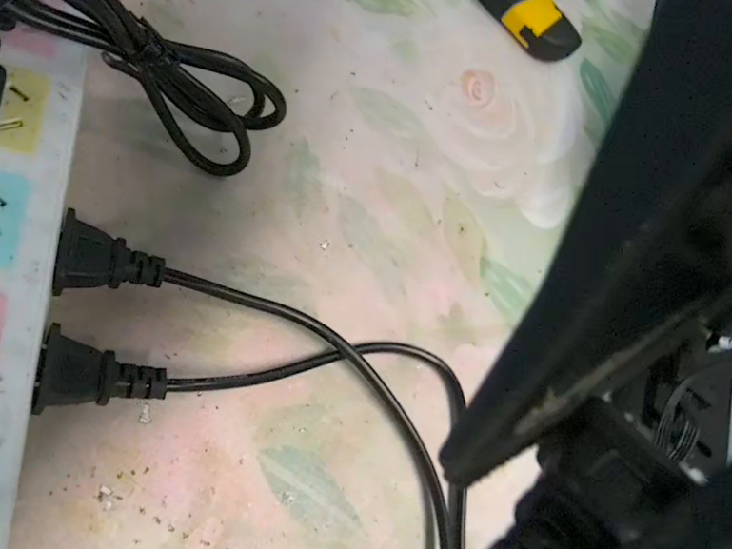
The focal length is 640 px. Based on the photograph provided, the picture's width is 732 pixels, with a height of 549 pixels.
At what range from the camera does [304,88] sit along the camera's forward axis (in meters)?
0.33

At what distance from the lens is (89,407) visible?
0.22 m

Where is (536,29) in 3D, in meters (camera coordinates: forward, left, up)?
(0.418, -0.100, 0.139)

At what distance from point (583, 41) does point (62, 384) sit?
0.41m

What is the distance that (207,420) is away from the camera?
0.781ft

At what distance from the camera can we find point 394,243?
0.32m

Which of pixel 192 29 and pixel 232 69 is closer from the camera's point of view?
pixel 232 69

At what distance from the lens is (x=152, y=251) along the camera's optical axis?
0.824 feet

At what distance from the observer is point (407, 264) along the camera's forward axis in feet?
1.04

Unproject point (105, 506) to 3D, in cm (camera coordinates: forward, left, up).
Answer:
(20.8, 9.1, -7.6)

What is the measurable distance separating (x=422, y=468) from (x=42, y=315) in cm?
16.7

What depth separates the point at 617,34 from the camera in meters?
0.49

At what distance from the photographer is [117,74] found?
274 mm

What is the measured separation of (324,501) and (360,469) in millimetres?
21

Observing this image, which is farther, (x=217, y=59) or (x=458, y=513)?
(x=458, y=513)

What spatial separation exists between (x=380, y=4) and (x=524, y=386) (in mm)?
322
